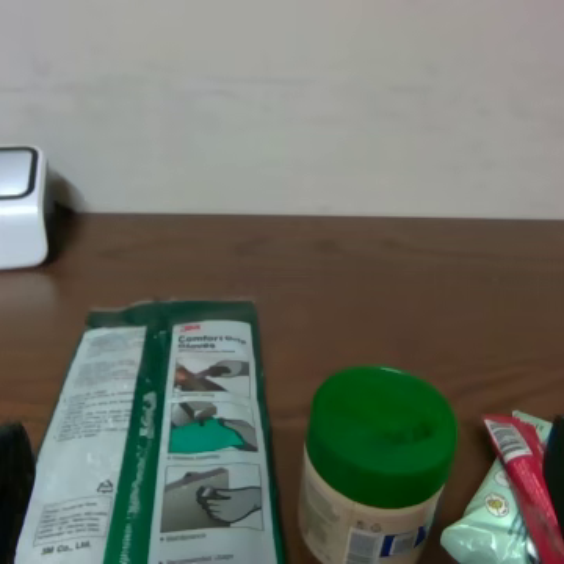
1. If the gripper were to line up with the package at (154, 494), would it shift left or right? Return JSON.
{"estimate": "left"}
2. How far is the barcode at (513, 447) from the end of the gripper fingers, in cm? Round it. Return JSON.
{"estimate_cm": 23}
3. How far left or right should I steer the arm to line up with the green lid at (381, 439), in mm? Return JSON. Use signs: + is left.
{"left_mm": -42}
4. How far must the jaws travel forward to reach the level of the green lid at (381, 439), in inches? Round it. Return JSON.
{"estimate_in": 4}
